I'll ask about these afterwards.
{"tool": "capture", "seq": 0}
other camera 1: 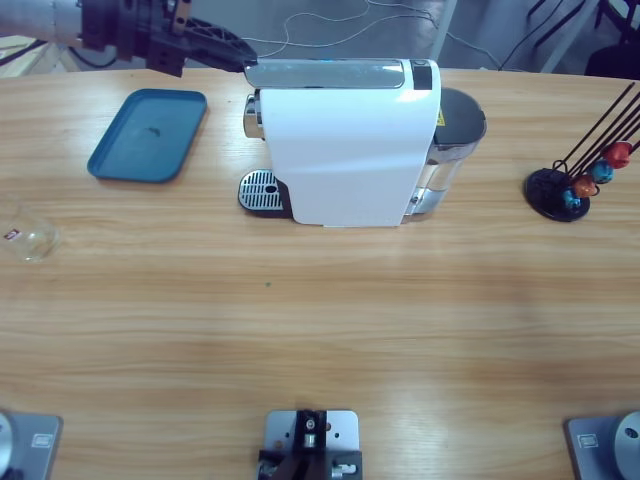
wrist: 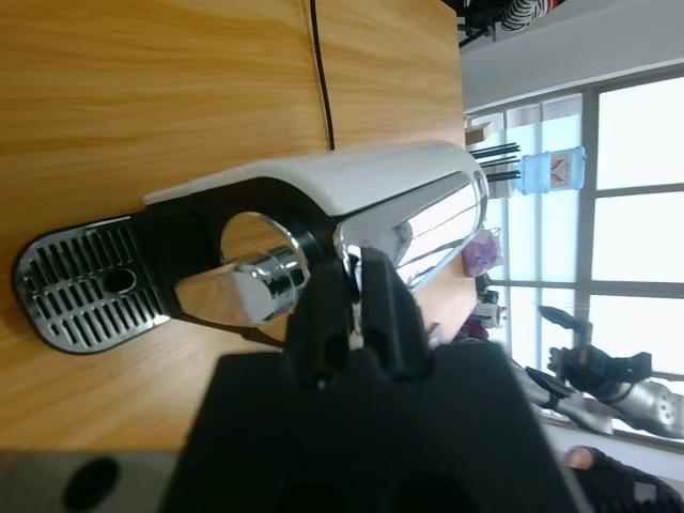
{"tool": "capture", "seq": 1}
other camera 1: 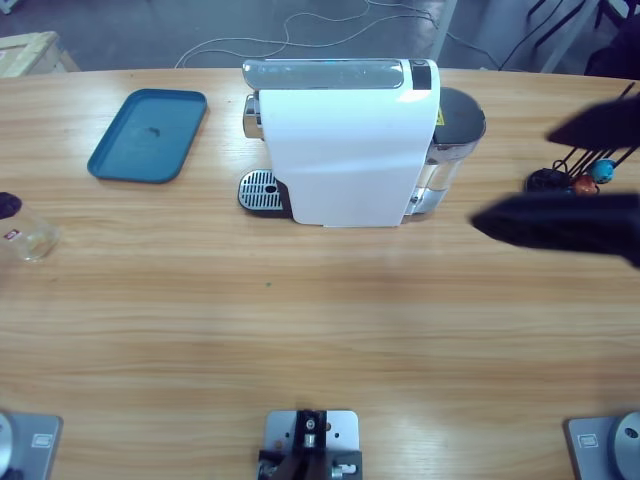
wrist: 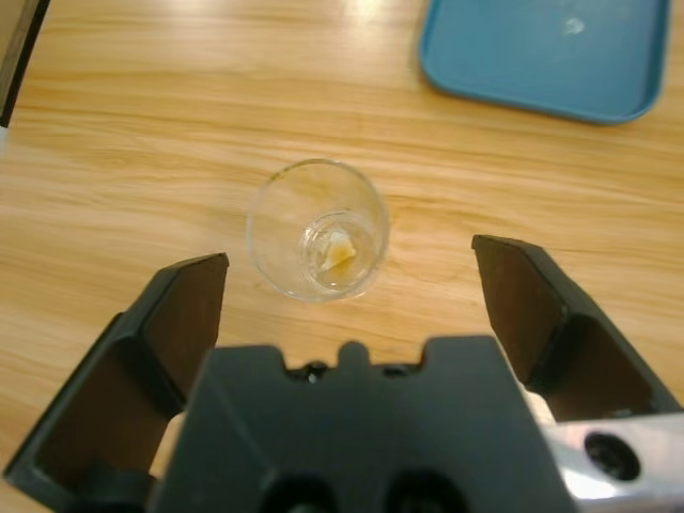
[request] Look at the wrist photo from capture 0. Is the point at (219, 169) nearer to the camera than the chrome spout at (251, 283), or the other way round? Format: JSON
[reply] {"result": "chrome spout at (251, 283)"}
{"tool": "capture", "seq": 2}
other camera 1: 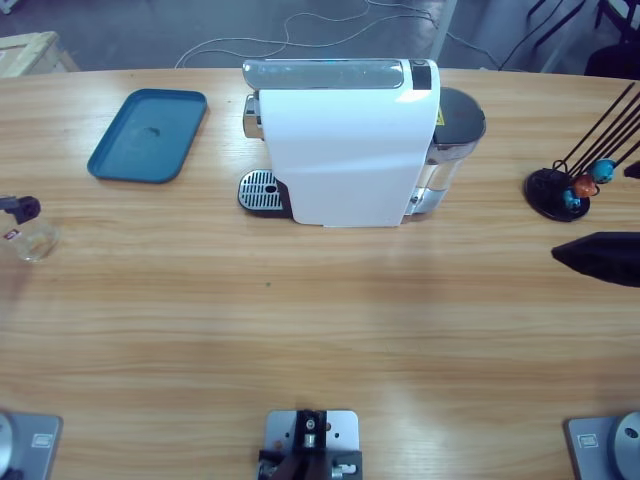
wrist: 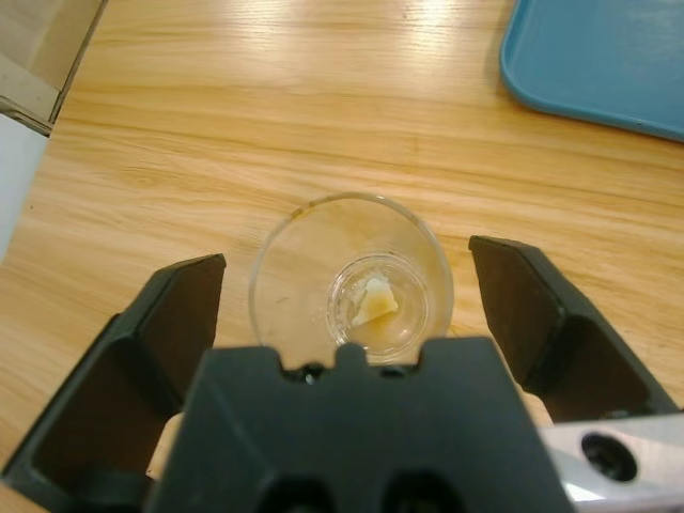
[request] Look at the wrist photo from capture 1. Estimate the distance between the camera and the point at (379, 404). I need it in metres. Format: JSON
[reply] {"result_m": 0.048}
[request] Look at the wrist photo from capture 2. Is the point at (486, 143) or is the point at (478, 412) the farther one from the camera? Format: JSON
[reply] {"result": "point at (486, 143)"}
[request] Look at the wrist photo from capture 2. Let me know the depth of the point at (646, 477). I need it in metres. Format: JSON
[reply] {"result_m": 0.042}
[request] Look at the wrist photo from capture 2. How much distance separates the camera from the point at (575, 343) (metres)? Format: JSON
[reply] {"result_m": 0.074}
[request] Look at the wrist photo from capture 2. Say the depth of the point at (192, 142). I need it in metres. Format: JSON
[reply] {"result_m": 0.249}
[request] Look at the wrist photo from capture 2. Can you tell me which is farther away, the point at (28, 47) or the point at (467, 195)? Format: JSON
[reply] {"result": "point at (28, 47)"}
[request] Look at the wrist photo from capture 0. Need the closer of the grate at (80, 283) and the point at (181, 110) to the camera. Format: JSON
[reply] {"result": "grate at (80, 283)"}
